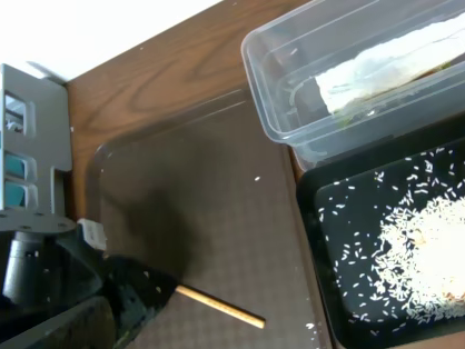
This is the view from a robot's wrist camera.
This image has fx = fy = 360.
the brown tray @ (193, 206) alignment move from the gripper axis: 12cm left, 13cm down
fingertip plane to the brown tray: 34cm
